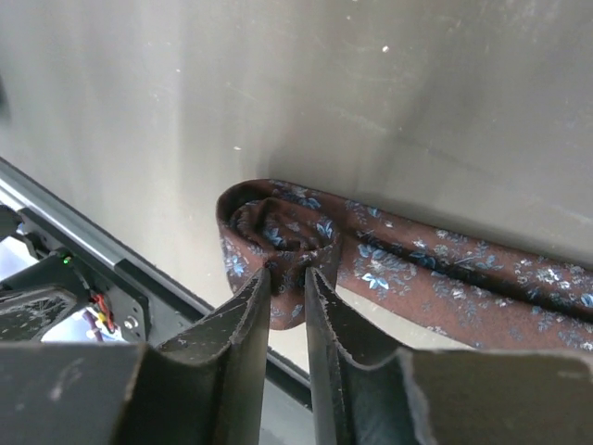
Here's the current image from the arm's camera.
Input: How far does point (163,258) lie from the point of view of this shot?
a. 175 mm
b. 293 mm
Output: b
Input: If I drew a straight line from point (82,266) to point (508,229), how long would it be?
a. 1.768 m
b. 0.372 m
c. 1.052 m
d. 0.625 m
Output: b
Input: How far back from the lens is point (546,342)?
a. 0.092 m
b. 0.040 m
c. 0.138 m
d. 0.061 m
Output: c
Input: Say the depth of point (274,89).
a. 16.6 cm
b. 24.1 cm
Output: a
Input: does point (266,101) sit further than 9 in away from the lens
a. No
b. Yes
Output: a
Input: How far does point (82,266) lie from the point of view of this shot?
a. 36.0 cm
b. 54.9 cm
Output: a
